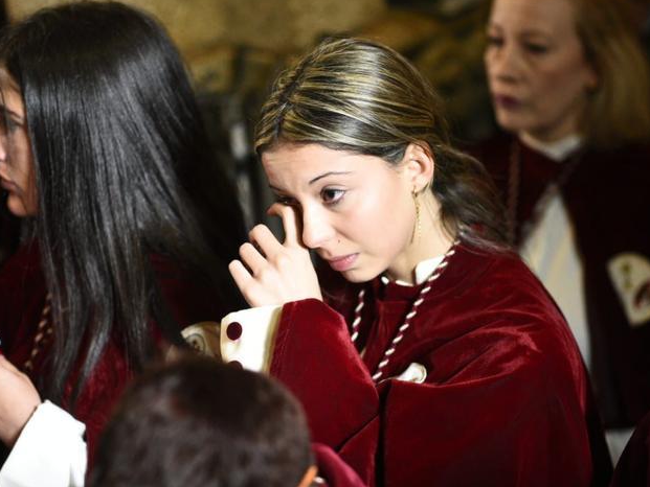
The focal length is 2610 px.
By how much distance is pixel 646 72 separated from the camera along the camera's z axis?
6513 millimetres

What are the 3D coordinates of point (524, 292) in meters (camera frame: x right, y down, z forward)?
(0.32, 0.08, 4.20)

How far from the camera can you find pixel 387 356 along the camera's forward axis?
4.29 m

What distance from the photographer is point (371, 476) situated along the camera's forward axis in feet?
13.2

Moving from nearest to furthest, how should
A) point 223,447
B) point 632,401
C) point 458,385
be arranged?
point 223,447, point 458,385, point 632,401

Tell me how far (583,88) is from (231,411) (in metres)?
3.90

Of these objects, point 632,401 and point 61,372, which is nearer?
point 61,372

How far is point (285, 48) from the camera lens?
28.0 ft

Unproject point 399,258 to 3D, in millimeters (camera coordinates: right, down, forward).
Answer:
(123, 25, 4332)

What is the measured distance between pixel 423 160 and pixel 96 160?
64 cm

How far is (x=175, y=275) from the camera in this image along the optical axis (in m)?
4.59

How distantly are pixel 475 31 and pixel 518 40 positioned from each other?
87.4 inches

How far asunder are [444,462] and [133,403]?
1.30 metres

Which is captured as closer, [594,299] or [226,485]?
[226,485]

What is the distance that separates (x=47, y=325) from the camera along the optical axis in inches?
190

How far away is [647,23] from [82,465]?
4498mm

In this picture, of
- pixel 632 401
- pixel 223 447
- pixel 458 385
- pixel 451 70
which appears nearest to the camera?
pixel 223 447

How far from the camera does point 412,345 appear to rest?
4219 mm

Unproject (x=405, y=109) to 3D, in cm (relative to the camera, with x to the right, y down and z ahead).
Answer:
(13, -21, 414)

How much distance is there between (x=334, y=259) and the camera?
4.16 meters

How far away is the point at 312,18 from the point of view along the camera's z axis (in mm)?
8571

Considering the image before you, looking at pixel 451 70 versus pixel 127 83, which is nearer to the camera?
pixel 127 83

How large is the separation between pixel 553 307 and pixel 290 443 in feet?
5.16
